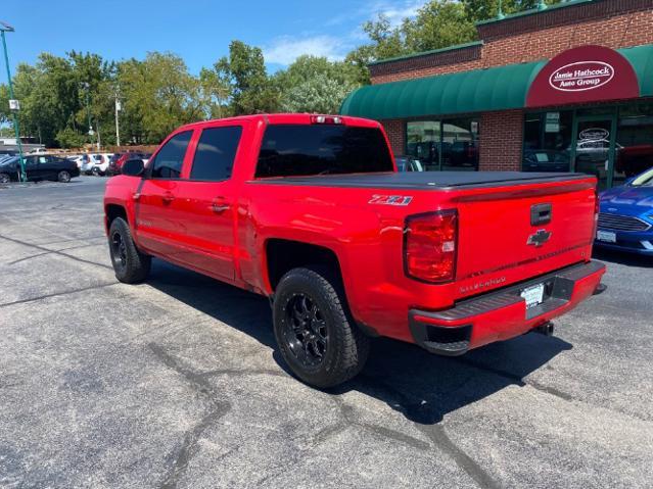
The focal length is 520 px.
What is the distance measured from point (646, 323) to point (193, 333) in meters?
4.21

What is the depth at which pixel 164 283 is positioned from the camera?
6.65 meters

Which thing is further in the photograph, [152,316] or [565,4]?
[565,4]

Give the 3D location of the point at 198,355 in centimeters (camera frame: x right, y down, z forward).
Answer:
(-105, 91, 427)

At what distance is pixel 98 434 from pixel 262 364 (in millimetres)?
1305

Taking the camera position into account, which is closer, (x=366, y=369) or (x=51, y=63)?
(x=366, y=369)

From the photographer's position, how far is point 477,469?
8.94 feet

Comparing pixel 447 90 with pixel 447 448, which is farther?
pixel 447 90

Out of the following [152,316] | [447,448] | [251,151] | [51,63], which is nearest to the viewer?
[447,448]

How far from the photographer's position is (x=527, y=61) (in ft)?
48.7

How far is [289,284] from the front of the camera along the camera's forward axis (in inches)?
143

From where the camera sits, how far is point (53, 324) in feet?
16.8

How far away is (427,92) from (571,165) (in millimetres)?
4612

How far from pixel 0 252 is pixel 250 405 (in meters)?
7.68

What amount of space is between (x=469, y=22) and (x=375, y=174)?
153 feet

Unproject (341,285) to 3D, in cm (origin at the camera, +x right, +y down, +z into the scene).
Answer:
(10, 27, 344)

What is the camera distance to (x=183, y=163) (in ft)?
16.5

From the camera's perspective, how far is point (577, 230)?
12.2ft

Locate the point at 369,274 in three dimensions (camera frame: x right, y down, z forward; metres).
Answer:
(0.25, 0.17, 3.07)

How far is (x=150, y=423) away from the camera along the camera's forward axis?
3233 mm

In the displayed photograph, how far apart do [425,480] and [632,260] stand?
251 inches

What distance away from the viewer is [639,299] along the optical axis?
563cm

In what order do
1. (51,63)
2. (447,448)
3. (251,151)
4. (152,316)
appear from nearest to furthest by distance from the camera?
1. (447,448)
2. (251,151)
3. (152,316)
4. (51,63)
